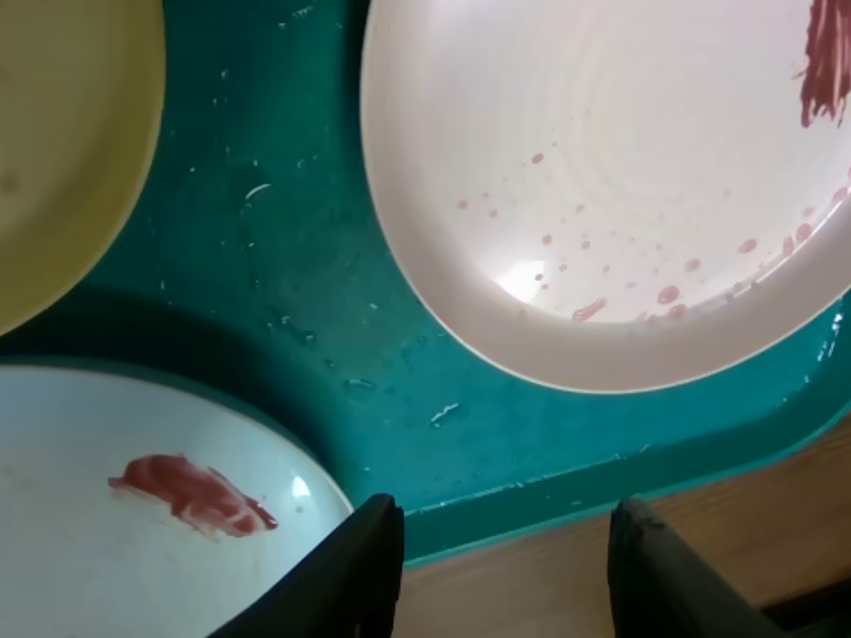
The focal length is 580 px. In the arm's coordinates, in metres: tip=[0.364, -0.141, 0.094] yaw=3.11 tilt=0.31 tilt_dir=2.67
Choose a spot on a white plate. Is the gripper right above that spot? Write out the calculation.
White plate: at (633, 224)
Spot straight below the gripper: (426, 291)
Error right in the image ≈ 0.069 m
Error up in the image ≈ 0.004 m
Image right, in the arm's axes = (cos(yaw), sin(yaw)) = (cos(3.11), sin(3.11)) = (-1.000, 0.032)
Image up, in the arm's axes = (-sin(yaw), cos(yaw)) = (-0.032, -1.000)
Move = error right × image right + error up × image up = 0.069 × (-1.000, 0.032) + 0.004 × (-0.032, -1.000) = (-0.069, -0.002) m
Target = tip + move = (0.364, -0.141) + (-0.069, -0.002) = (0.295, -0.143) m
Length of the move = √((-0.069)² + (-0.002)²) = 0.069 m
Lined up (within 0.02 m)? 0.069 ≥ 0.02, so no
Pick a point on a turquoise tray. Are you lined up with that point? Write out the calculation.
Turquoise tray: at (244, 295)
Spot straight below the gripper: (426, 291)
Error right in the image ≈ -0.050 m
Error up in the image ≈ -0.006 m
Image right, in the arm's axes = (cos(yaw), sin(yaw)) = (cos(3.11), sin(3.11)) = (-1.000, 0.032)
Image up, in the arm's axes = (-sin(yaw), cos(yaw)) = (-0.032, -1.000)
Move = error right × image right + error up × image up = -0.050 × (-1.000, 0.032) + (-0.006) × (-0.032, -1.000) = (0.050, 0.004) m
Target = tip + move = (0.364, -0.141) + (0.050, 0.004) = (0.414, -0.137) m
Length of the move = √(0.050² + 0.004²) = 0.050 m
Lined up (within 0.02 m)? 0.050 ≥ 0.02, so no
